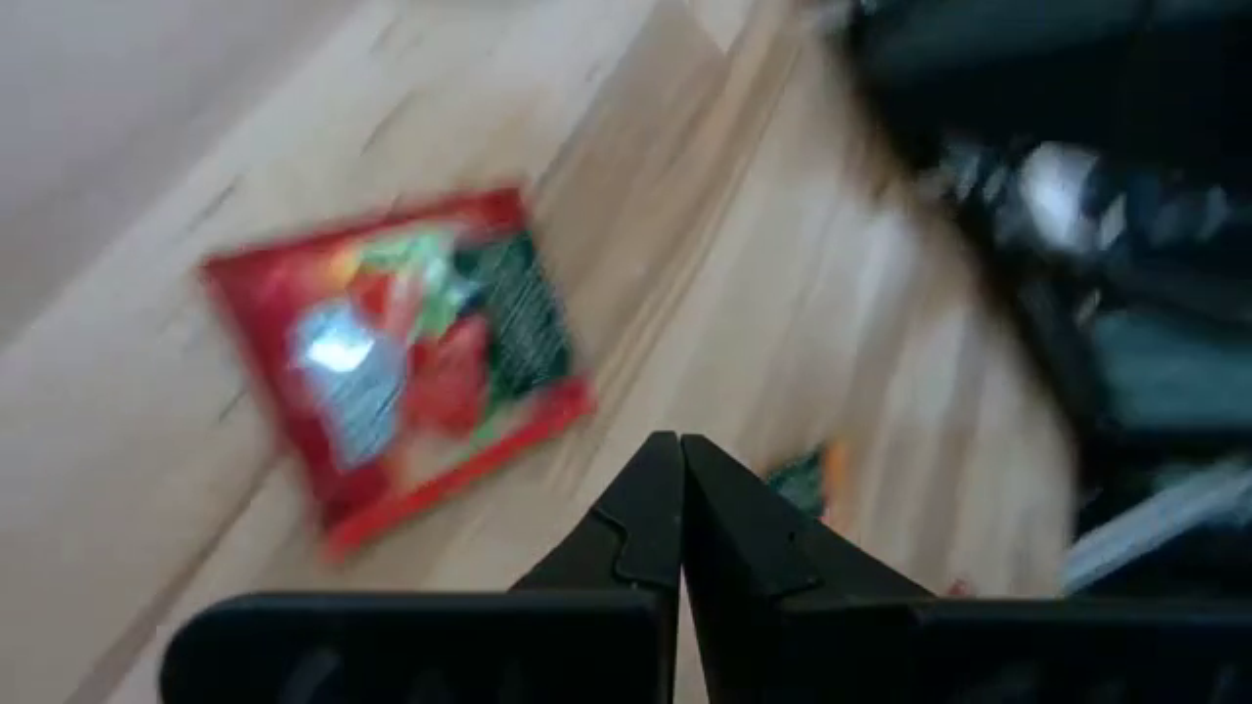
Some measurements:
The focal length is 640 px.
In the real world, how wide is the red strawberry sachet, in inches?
Roughly 2.9 inches.
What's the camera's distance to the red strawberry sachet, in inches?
I'd say 5.7 inches.
